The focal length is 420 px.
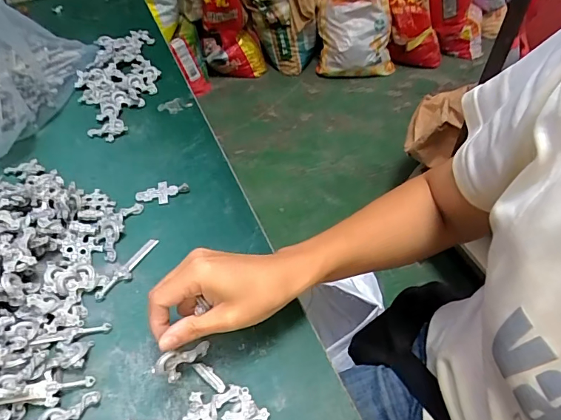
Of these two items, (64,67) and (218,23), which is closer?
(64,67)

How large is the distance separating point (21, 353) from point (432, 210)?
0.38 m

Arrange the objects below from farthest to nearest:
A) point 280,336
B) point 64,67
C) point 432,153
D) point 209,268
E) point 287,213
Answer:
point 287,213 → point 432,153 → point 64,67 → point 280,336 → point 209,268

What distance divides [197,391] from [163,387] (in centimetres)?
2.8

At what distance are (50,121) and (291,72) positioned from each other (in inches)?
64.99

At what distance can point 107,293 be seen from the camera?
395mm

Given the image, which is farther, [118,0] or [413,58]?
[413,58]

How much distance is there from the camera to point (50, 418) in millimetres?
320

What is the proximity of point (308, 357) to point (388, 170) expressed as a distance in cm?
135.1

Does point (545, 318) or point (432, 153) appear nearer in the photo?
point (545, 318)

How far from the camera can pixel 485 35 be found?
213.8 cm

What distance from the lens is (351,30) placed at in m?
1.88

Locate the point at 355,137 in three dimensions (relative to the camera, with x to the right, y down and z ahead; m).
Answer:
(0.299, -0.287, 1.685)

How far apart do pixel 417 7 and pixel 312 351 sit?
192.5 centimetres

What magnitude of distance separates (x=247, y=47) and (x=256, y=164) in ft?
2.37

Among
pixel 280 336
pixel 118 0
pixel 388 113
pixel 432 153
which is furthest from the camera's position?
pixel 388 113

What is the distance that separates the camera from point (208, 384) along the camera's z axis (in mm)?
339

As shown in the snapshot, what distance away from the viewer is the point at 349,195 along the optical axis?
5.088 ft

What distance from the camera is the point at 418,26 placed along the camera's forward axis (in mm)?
1919

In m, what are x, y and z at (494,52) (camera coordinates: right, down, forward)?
(0.406, -0.298, 0.802)

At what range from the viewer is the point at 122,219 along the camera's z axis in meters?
0.45

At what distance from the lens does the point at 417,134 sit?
1.15m

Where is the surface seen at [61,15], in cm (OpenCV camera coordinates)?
(-43.1, -38.5, 83.4)
